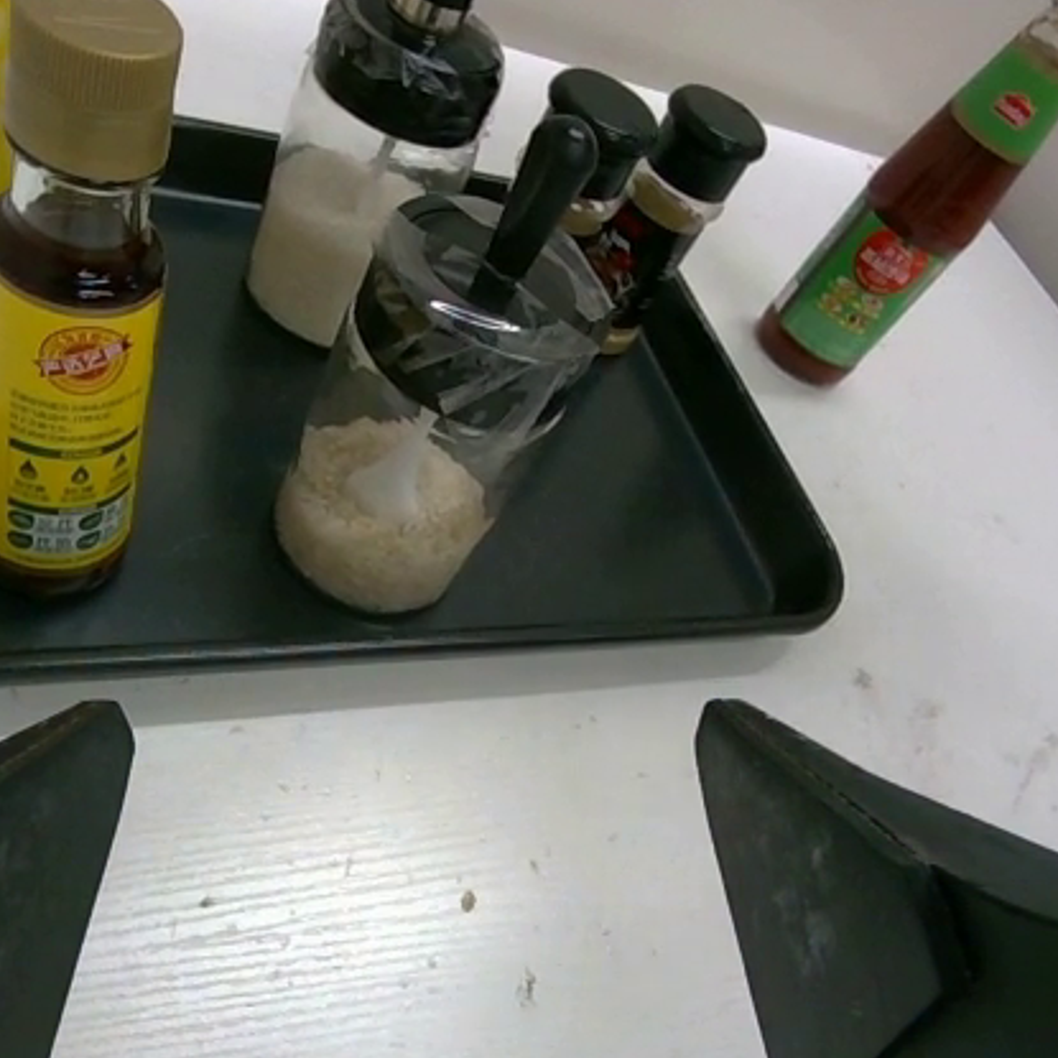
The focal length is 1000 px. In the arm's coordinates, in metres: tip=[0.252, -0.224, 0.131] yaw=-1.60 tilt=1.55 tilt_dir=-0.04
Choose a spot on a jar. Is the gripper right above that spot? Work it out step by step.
Jar: pixel (404, 70)
Going straight down, the gripper lands at: (223, 970)
Error right in the image ≈ -0.005 m (measured parallel to the ground, though from here the point appears right of the landing spot)
Error up in the image ≈ 0.226 m
Image right, in the arm's axes = (cos(yaw), sin(yaw)) = (cos(-1.60), sin(-1.60)) = (-0.029, -1.000)
Image up, in the arm's axes = (-sin(yaw), cos(yaw)) = (1.000, -0.029)
Move = error right × image right + error up × image up = -0.005 × (-0.029, -1.000) + 0.226 × (1.000, -0.029) = (0.226, -0.002) m
New position = tip + move = (0.252, -0.224) + (0.226, -0.002) = (0.478, -0.226) m
Distance to move = √(0.226² + (-0.002)²) = 0.226 m
Lined up (within 0.02 m)? 0.226 ≥ 0.02, so no
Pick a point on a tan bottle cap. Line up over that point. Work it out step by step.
Tan bottle cap: pixel (93, 62)
Going straight down, the gripper lands at: (223, 970)
Error right in the image ≈ -0.070 m
Error up in the image ≈ 0.092 m
Image right, in the arm's axes = (cos(yaw), sin(yaw)) = (cos(-1.60), sin(-1.60)) = (-0.029, -1.000)
Image up, in the arm's axes = (-sin(yaw), cos(yaw)) = (1.000, -0.029)
Move = error right × image right + error up × image up = -0.070 × (-0.029, -1.000) + 0.092 × (1.000, -0.029) = (0.094, 0.067) m
New position = tip + move = (0.252, -0.224) + (0.094, 0.067) = (0.346, -0.157) m
Distance to move = √(0.094² + 0.067²) = 0.115 m
Lined up before moving (within 0.02 m)? 0.115 ≥ 0.02, so no
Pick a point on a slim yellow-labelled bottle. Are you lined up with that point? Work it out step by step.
Slim yellow-labelled bottle: pixel (70, 266)
Going straight down, the gripper lands at: (223, 970)
Error right in the image ≈ -0.070 m
Error up in the image ≈ 0.095 m
Image right, in the arm's axes = (cos(yaw), sin(yaw)) = (cos(-1.60), sin(-1.60)) = (-0.029, -1.000)
Image up, in the arm's axes = (-sin(yaw), cos(yaw)) = (1.000, -0.029)
Move = error right × image right + error up × image up = -0.070 × (-0.029, -1.000) + 0.095 × (1.000, -0.029) = (0.097, 0.067) m
New position = tip + move = (0.252, -0.224) + (0.097, 0.067) = (0.349, -0.157) m
Distance to move = √(0.097² + 0.067²) = 0.118 m
Lined up (within 0.02 m)? 0.118 ≥ 0.02, so no
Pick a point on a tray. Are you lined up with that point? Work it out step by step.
Tray: pixel (659, 521)
Going straight down, the gripper lands at: (223, 970)
Error right in the image ≈ 0.144 m
Error up in the image ≈ 0.189 m
Image right, in the arm's axes = (cos(yaw), sin(yaw)) = (cos(-1.60), sin(-1.60)) = (-0.029, -1.000)
Image up, in the arm's axes = (-sin(yaw), cos(yaw)) = (1.000, -0.029)
Move = error right × image right + error up × image up = 0.144 × (-0.029, -1.000) + 0.189 × (1.000, -0.029) = (0.185, -0.149) m
New position = tip + move = (0.252, -0.224) + (0.185, -0.149) = (0.437, -0.373) m
Distance to move = √(0.185² + (-0.149)²) = 0.238 m
Lined up (within 0.02 m)? 0.238 ≥ 0.02, so no
